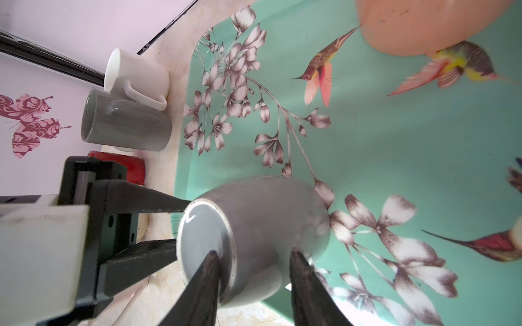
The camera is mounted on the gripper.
Input: Tell me where the handle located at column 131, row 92 is, measured from the fingertips: x, y, z in inches, camera axes x right, y forward, z up.
Output: (-8.1, 8.3, 6.0)
